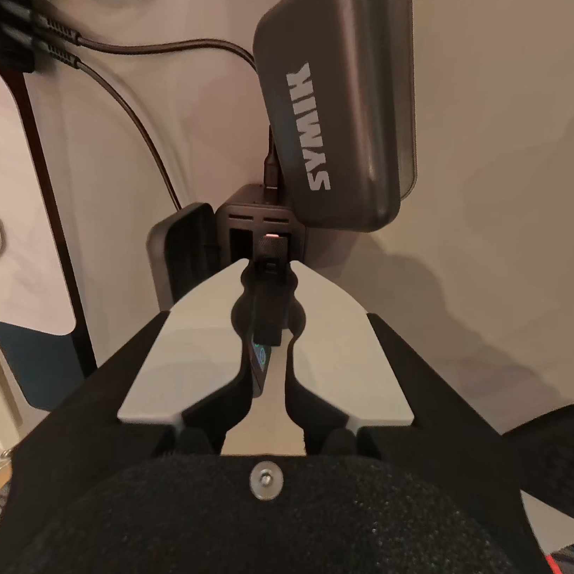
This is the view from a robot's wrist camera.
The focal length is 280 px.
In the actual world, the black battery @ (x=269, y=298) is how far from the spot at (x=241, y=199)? The distance is about 5 cm.
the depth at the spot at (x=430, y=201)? The depth is 17 cm.
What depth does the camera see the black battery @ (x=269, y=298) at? That's 15 cm.
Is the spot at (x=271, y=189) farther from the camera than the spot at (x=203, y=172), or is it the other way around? The spot at (x=203, y=172) is further away.
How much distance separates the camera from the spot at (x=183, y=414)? Looks like 6 cm.
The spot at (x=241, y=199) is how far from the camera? 14 cm from the camera.
